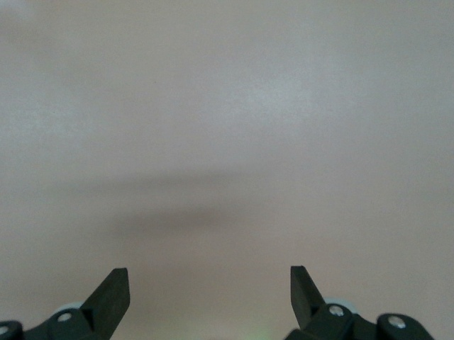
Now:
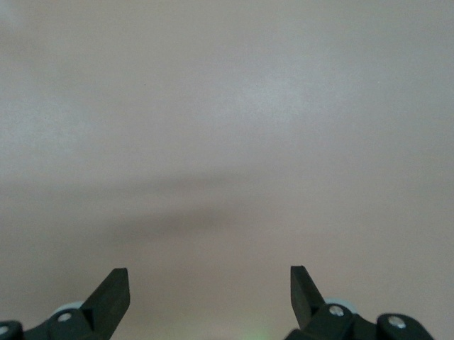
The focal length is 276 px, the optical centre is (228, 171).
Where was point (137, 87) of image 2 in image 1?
[148, 84]
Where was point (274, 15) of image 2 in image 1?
[287, 16]
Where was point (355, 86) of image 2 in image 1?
[366, 90]
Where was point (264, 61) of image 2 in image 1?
[276, 63]
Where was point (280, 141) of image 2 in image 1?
[289, 142]
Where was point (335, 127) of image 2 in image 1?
[345, 131]
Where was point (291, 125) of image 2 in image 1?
[301, 127]
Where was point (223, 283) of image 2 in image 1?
[227, 283]
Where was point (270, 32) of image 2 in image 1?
[283, 33]
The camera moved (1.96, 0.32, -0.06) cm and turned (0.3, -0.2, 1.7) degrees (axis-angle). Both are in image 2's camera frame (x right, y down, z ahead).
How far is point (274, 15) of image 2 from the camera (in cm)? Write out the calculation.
In image 1: (287, 16)
Lens distortion: small
Corrected for the turn = (287, 16) rotated by (-0.3, 0.2, -1.7) degrees = (283, 16)
Disparity in x = 283 - 274 = 9 px, too small to triangulate
Depth by eye ≈ 57.3 cm
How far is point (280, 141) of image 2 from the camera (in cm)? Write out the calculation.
In image 1: (289, 142)
Lens distortion: small
Corrected for the turn = (289, 142) rotated by (-0.3, 0.2, -1.7) degrees = (289, 142)
Disparity in x = 289 - 280 = 9 px, too small to triangulate
Depth by eye ≈ 61.4 cm
